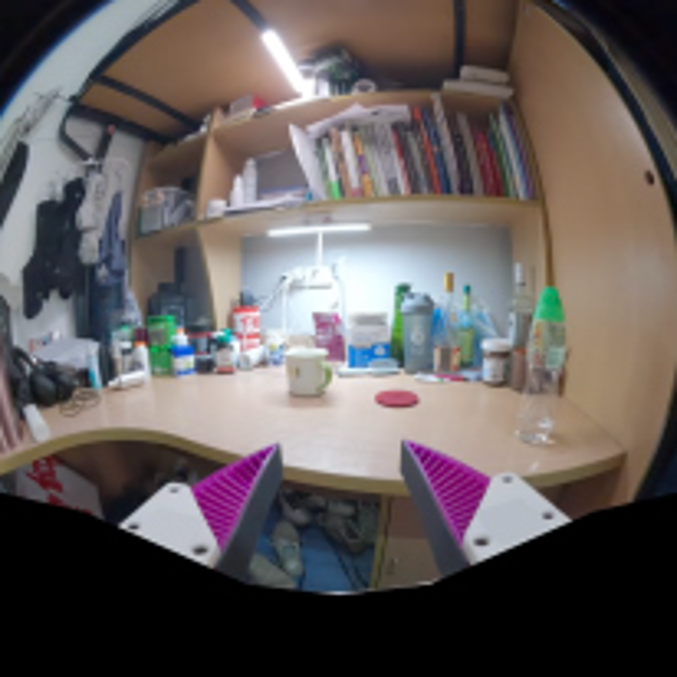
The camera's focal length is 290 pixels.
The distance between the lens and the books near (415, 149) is 62.6cm.
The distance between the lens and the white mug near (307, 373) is 60.4cm.
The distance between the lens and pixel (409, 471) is 13.4cm.
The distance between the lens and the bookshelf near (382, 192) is 67.3cm.
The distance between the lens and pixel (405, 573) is 49.9cm.
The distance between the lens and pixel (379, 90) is 58.3cm.
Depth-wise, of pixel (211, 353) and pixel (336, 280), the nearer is pixel (211, 353).
